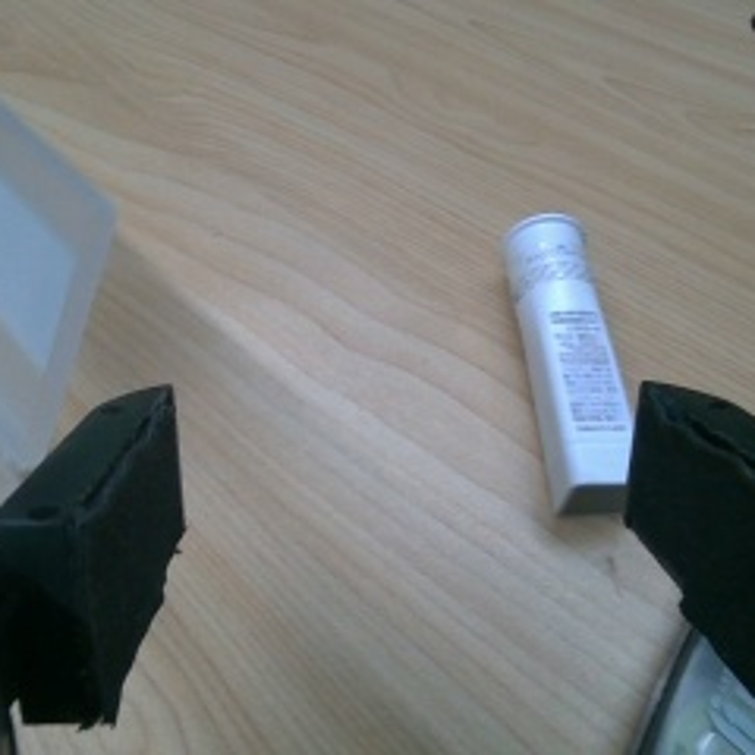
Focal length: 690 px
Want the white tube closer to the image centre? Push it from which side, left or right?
right

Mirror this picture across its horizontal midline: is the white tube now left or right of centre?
right

